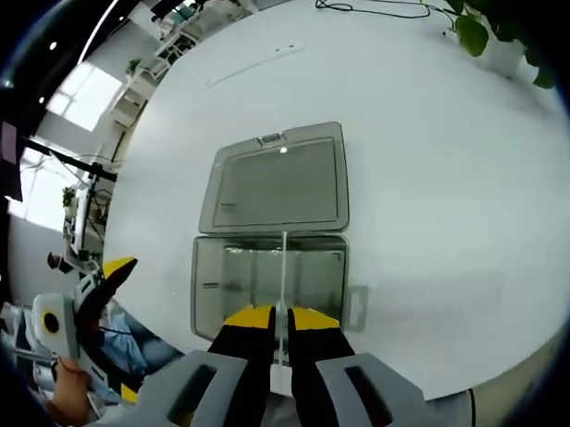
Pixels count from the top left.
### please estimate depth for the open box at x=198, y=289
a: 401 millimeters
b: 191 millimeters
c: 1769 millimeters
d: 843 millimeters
b

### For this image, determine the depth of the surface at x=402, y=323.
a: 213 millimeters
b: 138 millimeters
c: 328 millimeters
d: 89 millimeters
b

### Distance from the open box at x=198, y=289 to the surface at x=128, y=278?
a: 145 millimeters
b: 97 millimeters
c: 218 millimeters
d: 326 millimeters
d

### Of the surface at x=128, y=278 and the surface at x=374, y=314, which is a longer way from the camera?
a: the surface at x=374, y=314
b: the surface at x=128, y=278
b

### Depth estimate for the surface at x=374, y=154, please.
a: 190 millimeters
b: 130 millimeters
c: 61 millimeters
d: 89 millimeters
a

